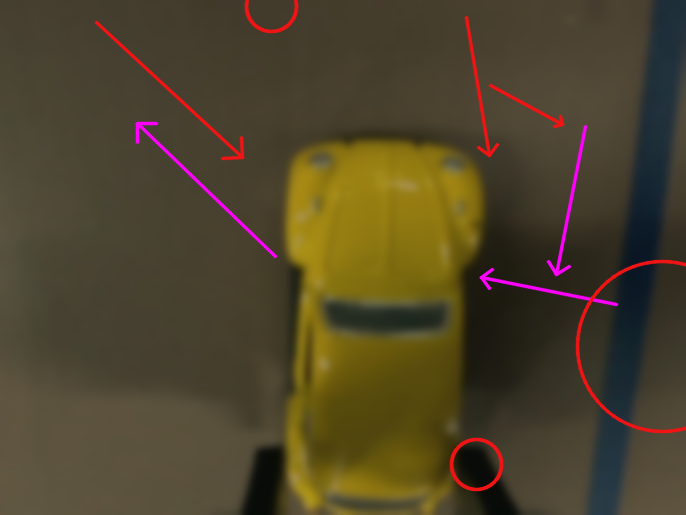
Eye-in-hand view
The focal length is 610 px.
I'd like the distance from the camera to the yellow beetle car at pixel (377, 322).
13.6 centimeters
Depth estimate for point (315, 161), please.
14.4 centimeters
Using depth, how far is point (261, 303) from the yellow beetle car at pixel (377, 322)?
4.8 centimeters
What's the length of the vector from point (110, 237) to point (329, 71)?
7.4 centimeters
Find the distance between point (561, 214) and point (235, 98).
9.3 centimeters
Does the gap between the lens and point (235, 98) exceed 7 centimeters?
Yes
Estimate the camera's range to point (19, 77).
15.4 centimeters
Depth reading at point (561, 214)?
16.9 centimeters
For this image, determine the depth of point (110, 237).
16.6 centimeters
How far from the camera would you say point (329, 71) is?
15.6 centimeters
